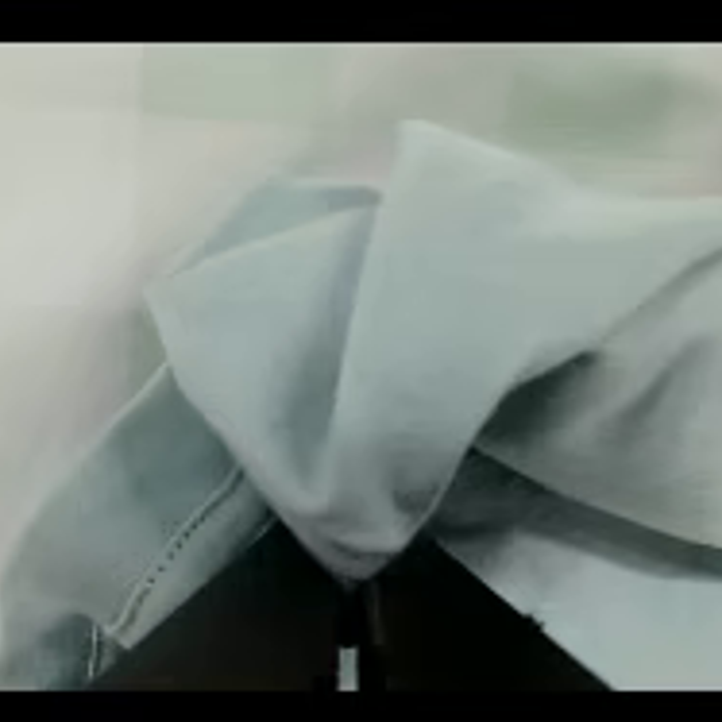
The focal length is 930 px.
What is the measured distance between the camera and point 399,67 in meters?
0.191

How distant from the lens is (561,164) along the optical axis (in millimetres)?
201

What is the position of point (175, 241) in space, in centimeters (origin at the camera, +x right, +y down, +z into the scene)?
(-3.7, -2.4, 18.4)

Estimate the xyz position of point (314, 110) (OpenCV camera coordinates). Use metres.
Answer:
(-0.009, -0.051, 0.188)

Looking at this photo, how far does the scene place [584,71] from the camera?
7.88 inches

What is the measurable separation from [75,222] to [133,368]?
0.030 meters

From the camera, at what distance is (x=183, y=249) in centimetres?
18.4

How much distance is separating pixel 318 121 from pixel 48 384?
0.075 meters

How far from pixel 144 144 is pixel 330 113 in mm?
37

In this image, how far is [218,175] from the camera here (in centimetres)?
18.5

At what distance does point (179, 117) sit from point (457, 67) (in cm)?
5.8

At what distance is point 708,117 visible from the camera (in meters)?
0.208

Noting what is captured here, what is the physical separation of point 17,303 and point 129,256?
2.3cm

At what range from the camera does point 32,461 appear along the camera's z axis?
182mm

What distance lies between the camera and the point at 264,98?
18.6cm

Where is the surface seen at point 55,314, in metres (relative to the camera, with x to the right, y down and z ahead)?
(-0.059, -0.009, 0.180)

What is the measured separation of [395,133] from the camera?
19.1 cm
